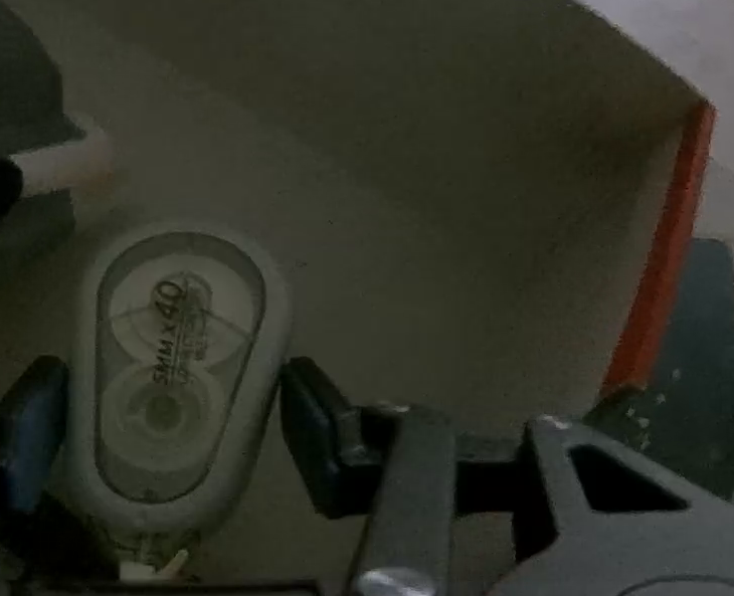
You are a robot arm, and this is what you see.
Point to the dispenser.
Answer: 175,368
